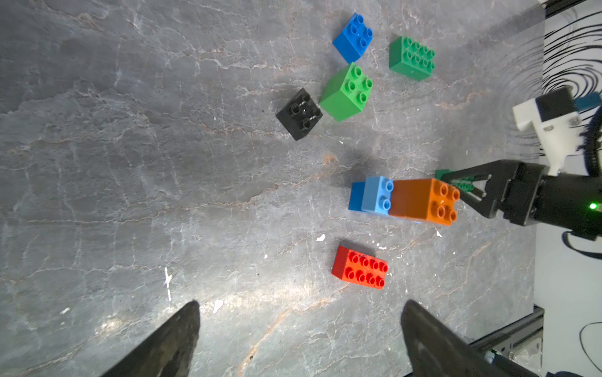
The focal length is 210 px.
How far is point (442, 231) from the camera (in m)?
0.339
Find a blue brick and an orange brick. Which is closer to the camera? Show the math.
Blue brick: at (352, 42), depth ≈ 22.5 cm
Orange brick: at (423, 199), depth ≈ 16.9 cm
Comparison: 16.9 < 22.5
Answer: orange brick
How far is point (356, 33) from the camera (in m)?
0.221
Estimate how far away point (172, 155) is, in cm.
16.8
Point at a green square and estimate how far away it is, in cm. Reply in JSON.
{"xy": [343, 100], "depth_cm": 20.5}
